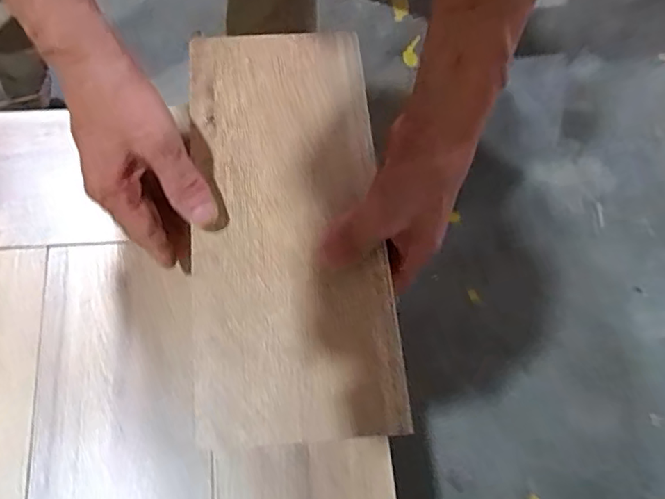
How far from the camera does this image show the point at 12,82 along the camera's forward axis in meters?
0.791

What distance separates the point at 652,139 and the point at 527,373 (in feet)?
1.804

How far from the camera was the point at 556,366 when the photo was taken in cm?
84.2

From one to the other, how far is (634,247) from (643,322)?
137 mm

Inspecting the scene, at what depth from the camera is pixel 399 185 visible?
332mm

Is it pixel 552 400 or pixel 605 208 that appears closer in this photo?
pixel 552 400

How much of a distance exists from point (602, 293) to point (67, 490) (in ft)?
2.697

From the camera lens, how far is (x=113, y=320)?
16.40 inches

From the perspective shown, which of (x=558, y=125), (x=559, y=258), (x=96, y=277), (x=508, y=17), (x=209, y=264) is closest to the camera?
(x=508, y=17)

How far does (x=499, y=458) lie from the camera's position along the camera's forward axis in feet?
2.637

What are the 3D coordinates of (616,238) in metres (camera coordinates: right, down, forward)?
(0.480, -0.020, 0.953)

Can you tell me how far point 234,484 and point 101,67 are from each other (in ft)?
0.967

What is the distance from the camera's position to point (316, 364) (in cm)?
33.6

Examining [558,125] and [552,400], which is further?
[558,125]

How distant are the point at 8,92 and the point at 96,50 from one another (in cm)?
62.8

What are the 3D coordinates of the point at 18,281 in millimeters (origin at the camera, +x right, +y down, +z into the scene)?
(-256, 26, 418)

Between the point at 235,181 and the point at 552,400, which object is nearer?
the point at 235,181

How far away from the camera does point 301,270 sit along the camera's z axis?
0.355m

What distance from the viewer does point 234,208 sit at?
0.366 m

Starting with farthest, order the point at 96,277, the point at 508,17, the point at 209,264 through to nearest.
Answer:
the point at 96,277 → the point at 209,264 → the point at 508,17

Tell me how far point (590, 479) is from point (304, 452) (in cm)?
58.2

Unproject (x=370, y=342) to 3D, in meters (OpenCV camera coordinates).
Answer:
(0.023, 0.059, 0.343)

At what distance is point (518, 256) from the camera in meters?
0.910
